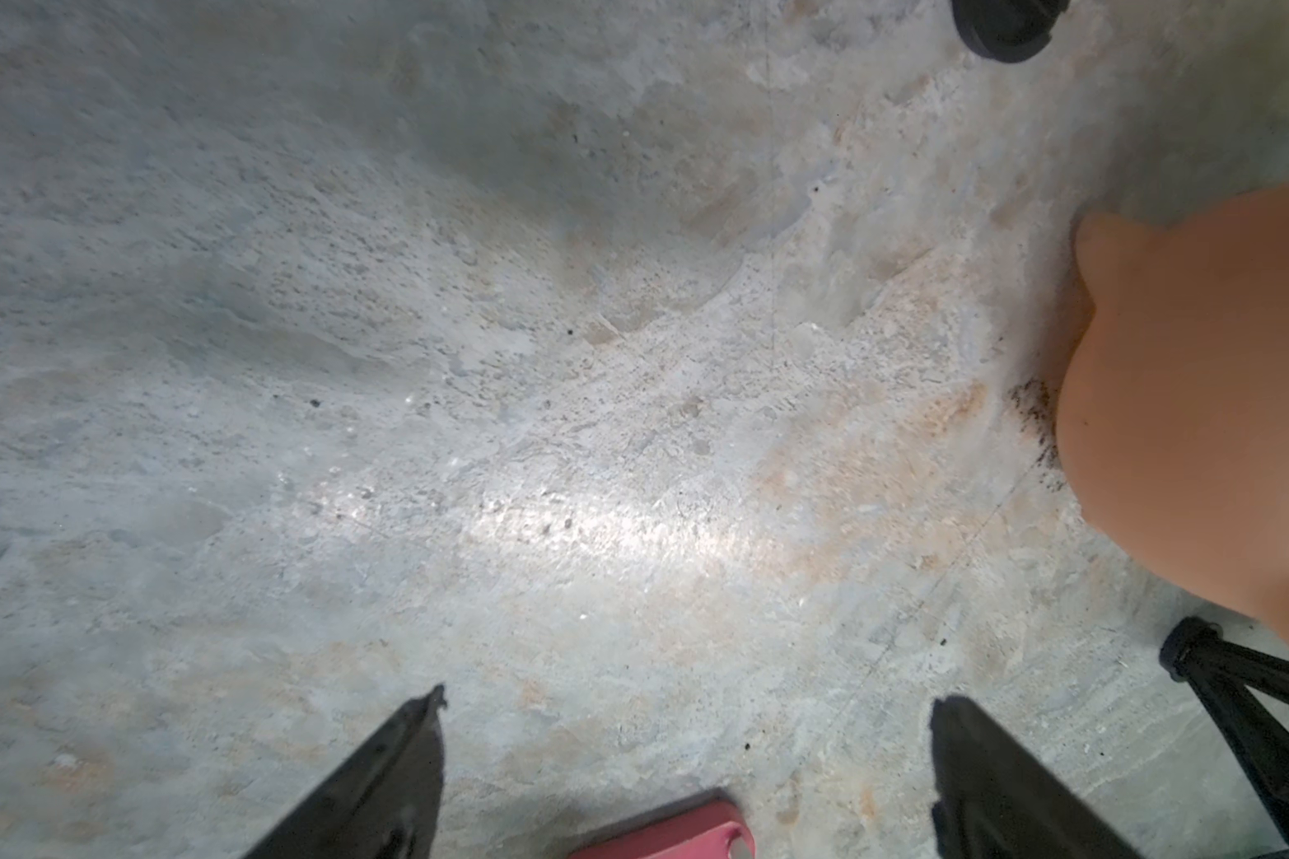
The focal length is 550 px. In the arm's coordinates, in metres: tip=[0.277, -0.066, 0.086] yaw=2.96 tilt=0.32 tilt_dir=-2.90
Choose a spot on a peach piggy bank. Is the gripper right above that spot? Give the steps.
Peach piggy bank: at (1275, 395)
Spot straight below the gripper: (609, 496)
Offset right in the picture ~ 0.150 m
Offset up in the picture ~ 0.037 m
Picture right, in the arm's axes = (cos(yaw), sin(yaw)) = (cos(2.96), sin(2.96)) = (-0.984, 0.181)
Picture up, in the arm's axes = (-sin(yaw), cos(yaw)) = (-0.181, -0.984)
Move = offset right * picture right + offset up * picture up = 0.150 * (-0.984, 0.181) + 0.037 * (-0.181, -0.984) = (-0.154, -0.009) m
New position = tip + move = (0.277, -0.066) + (-0.154, -0.009) = (0.123, -0.075) m
Length of the move = sqrt((-0.154)**2 + (-0.009)**2) = 0.154 m
Lined up (within 0.02 m)? 0.154 >= 0.02, so no
